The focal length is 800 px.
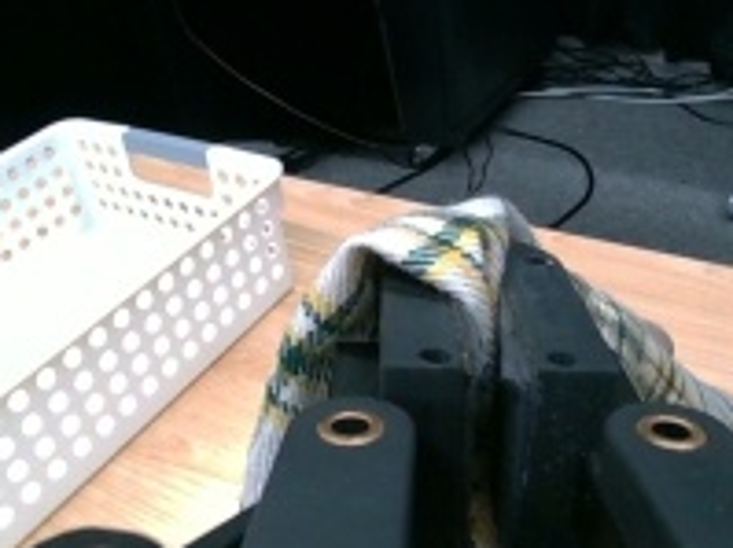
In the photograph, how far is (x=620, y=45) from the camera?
2.12 m

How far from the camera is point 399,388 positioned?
79mm

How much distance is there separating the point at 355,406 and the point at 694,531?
30mm

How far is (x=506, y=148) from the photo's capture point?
182.7 cm

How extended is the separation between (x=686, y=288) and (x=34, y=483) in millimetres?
346

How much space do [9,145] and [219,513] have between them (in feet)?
3.90

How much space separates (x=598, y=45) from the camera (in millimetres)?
2127

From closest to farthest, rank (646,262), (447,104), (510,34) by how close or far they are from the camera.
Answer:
(646,262) → (447,104) → (510,34)

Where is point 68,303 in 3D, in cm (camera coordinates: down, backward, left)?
(1.9, -52.1, 19.2)

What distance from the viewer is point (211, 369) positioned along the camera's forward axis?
1.472 ft

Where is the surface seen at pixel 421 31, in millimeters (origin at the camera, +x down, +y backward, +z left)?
(-477, -1549, -109)

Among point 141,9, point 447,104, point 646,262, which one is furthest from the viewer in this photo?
point 447,104

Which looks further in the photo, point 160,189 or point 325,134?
point 325,134

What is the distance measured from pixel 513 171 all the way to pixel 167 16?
78.6cm

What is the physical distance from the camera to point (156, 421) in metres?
0.42

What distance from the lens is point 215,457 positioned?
39.8 centimetres

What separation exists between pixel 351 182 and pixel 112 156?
4.086 feet

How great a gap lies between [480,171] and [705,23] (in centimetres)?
71.3

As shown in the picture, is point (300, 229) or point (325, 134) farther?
point (325, 134)

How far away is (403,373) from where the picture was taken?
78 mm

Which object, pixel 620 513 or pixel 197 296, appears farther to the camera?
pixel 197 296

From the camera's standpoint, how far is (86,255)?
564mm

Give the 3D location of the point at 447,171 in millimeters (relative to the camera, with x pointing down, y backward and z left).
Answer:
(-231, -1781, -182)
